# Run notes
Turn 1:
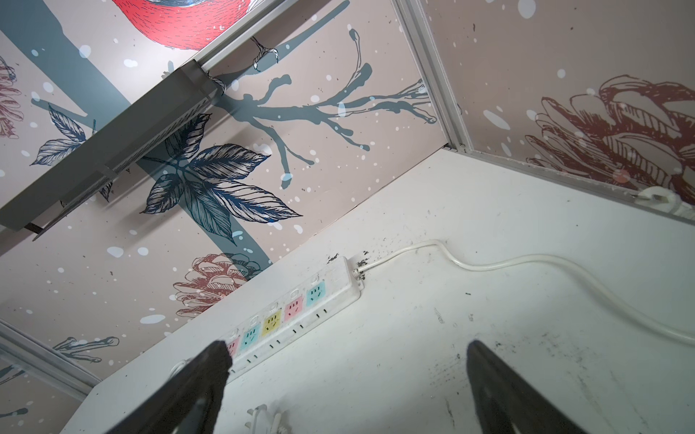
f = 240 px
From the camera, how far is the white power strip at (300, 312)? 0.364 m
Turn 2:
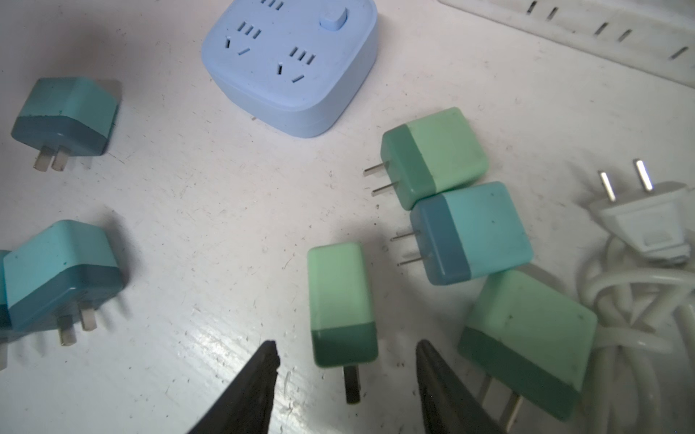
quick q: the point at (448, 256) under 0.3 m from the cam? yes
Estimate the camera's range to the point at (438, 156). 0.128 m
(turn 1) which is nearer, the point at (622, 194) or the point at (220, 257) the point at (622, 194)
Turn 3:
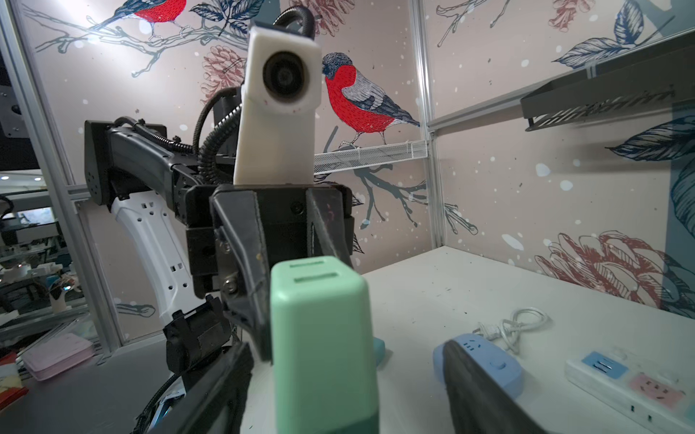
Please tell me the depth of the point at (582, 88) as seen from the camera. 0.381 m
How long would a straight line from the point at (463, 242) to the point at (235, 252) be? 0.900 m
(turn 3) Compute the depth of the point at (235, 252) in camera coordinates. 0.102 m
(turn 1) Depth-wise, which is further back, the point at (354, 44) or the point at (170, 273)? the point at (170, 273)
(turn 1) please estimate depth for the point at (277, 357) 0.365 m
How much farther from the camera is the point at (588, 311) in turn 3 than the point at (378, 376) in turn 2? 0.326 m
